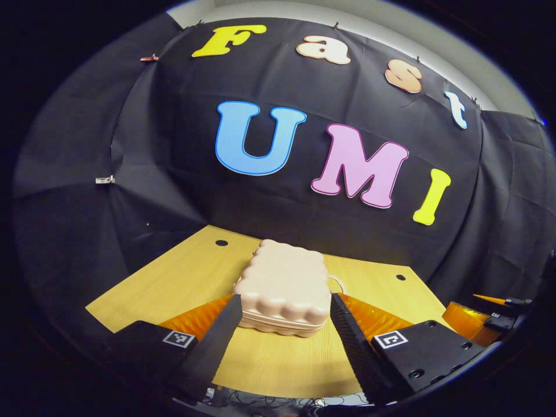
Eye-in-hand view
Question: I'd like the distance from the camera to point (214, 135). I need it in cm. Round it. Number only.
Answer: 65

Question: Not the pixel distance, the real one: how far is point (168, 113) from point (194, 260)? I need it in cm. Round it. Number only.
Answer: 71

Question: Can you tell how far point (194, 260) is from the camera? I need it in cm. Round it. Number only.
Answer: 61

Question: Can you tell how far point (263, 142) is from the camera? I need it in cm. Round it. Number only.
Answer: 65

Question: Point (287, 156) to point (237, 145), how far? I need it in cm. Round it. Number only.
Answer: 20

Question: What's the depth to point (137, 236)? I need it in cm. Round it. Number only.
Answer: 62

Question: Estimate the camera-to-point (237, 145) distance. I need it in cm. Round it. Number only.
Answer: 66

